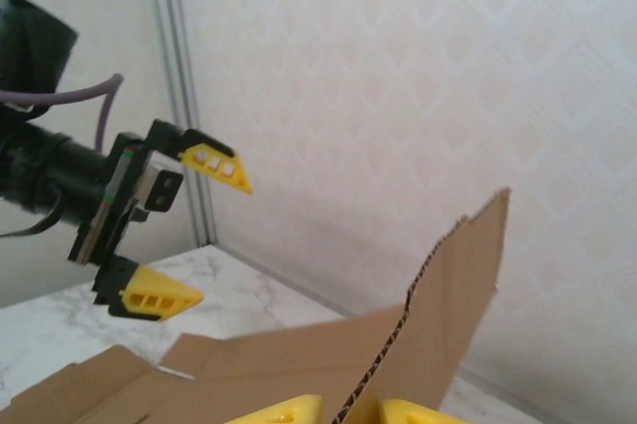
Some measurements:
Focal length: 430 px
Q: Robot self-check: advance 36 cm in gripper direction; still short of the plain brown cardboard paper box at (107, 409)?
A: No.
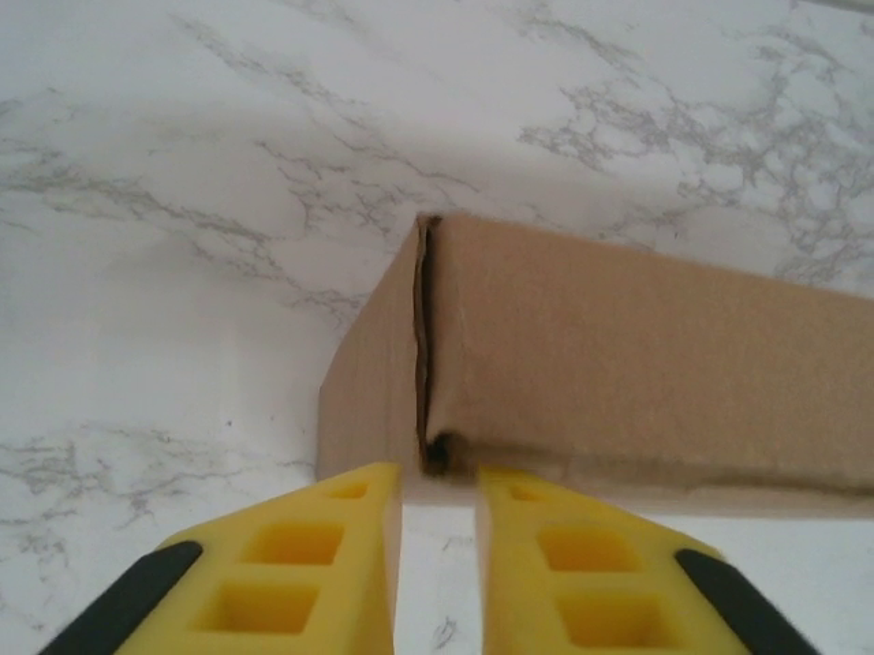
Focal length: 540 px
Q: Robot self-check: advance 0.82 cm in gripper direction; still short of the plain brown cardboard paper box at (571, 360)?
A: Yes.
